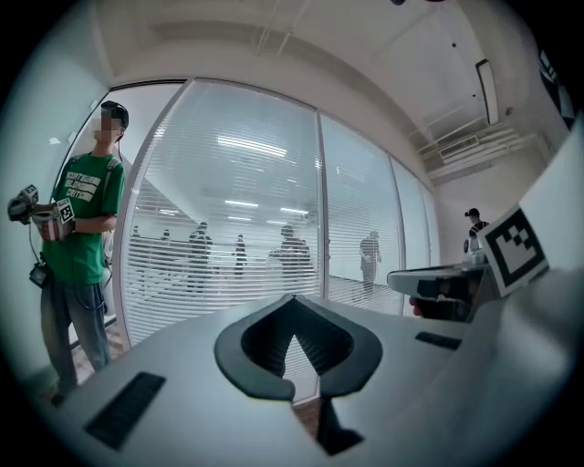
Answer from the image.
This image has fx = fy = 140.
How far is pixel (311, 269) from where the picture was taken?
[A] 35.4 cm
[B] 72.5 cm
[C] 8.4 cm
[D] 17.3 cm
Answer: B
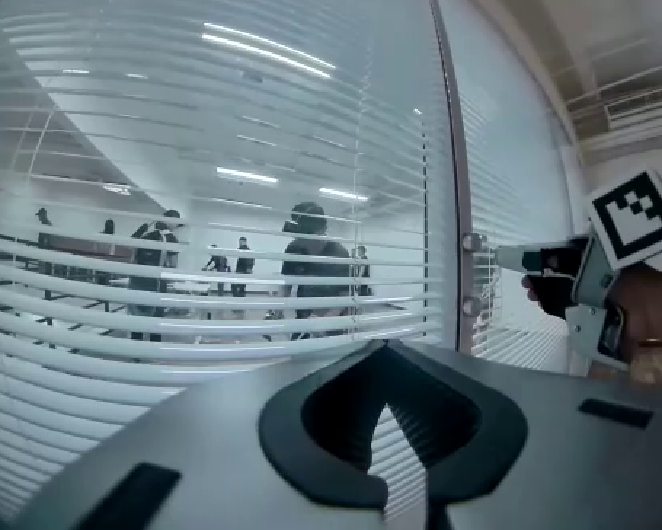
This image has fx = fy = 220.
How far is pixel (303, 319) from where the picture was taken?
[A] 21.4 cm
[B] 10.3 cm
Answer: A
